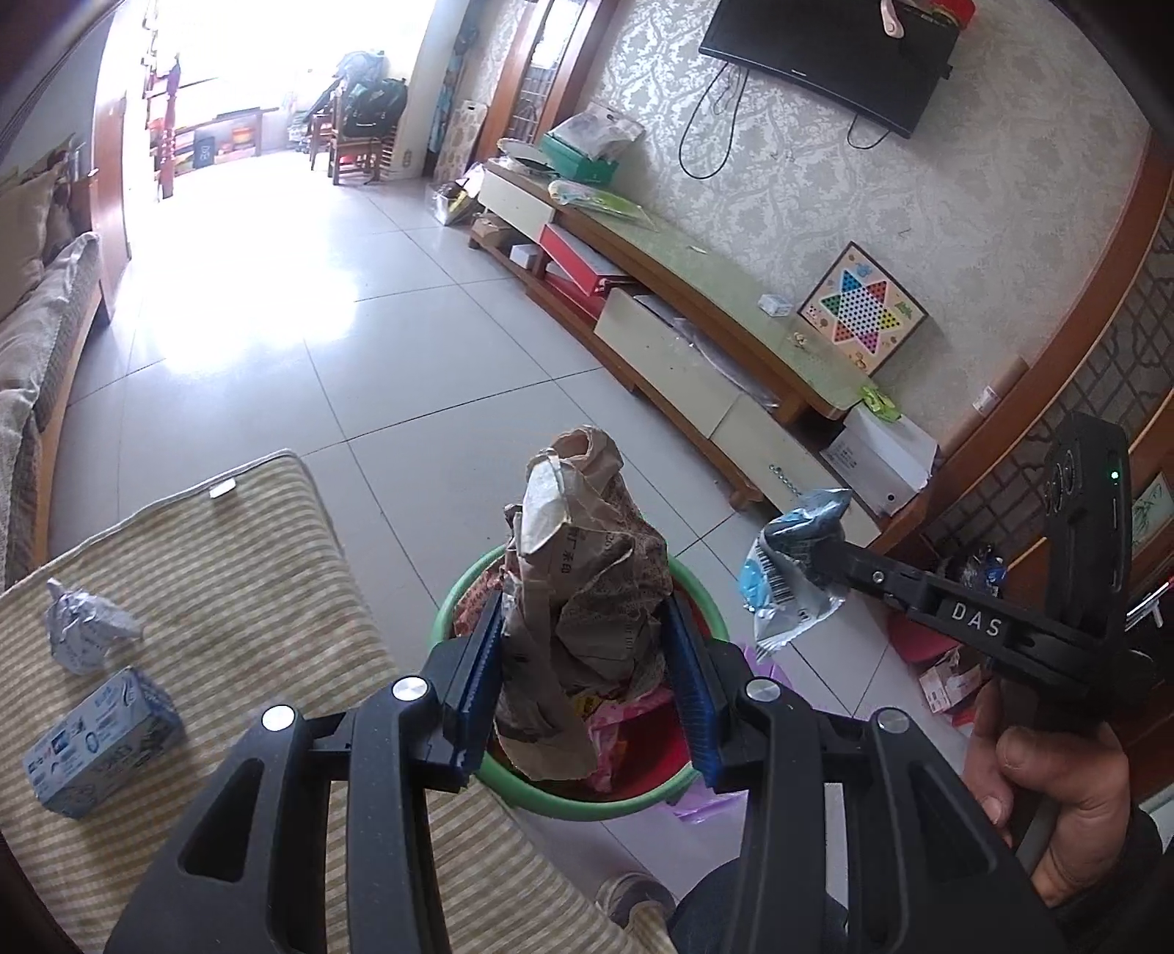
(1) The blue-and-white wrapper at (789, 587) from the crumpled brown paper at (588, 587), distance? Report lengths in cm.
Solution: 13.6
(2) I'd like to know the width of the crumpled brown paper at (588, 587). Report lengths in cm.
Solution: 3.7
